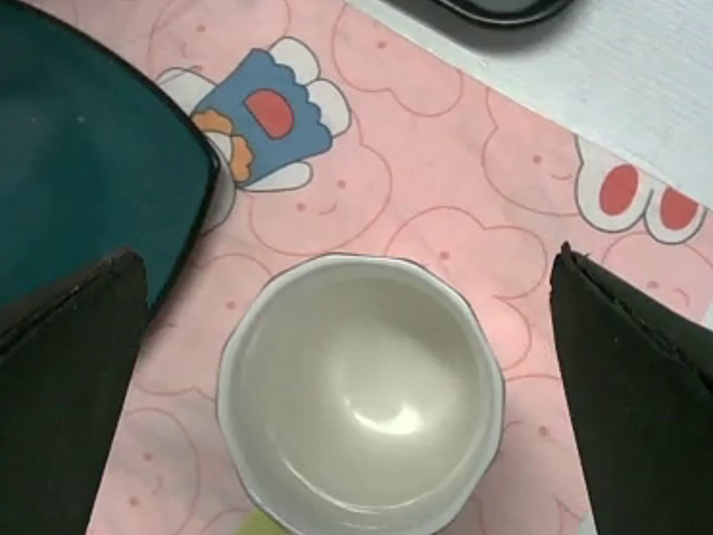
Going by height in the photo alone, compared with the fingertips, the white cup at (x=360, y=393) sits lower.
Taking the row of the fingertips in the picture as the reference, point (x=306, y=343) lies below it.
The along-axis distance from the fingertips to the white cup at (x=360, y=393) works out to 4.8 cm.
